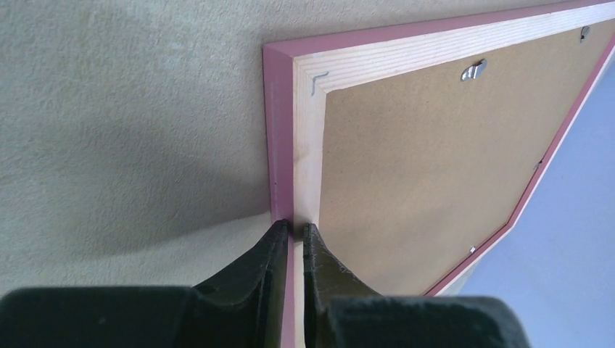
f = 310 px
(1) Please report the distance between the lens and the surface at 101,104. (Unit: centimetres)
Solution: 8.8 cm or so.
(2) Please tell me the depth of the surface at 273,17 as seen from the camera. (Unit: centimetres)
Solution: Close to 10.6 cm.
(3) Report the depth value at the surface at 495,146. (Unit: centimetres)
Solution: Roughly 29.0 cm.
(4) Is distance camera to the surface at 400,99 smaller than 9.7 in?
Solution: yes
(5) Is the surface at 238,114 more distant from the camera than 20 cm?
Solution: no
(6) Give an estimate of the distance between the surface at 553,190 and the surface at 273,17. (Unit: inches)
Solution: Roughly 25.6 in in a straight line.
